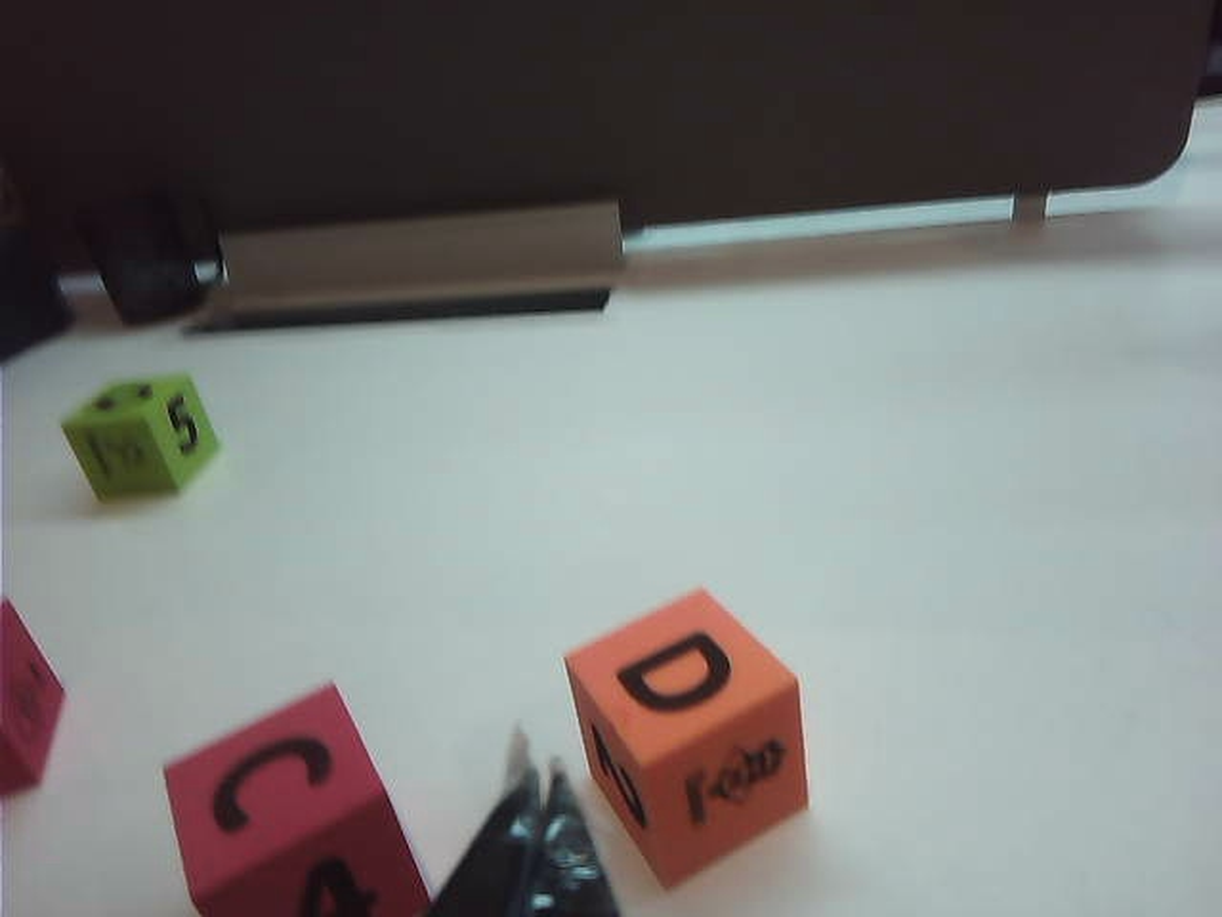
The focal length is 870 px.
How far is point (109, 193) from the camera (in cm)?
80.5
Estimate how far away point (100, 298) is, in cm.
87.8
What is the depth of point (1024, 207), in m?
0.68
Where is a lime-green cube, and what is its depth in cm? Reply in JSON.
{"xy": [142, 438], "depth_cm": 47.9}
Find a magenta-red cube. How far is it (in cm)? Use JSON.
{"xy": [287, 826], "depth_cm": 22.5}
